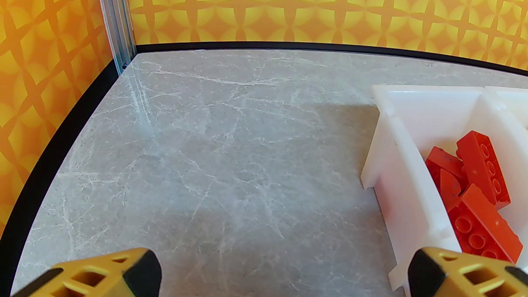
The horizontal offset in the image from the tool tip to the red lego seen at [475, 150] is 6 in to the right.
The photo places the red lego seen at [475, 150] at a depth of 7 in.
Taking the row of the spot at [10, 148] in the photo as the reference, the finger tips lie below it.
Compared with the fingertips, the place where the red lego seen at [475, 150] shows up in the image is higher.
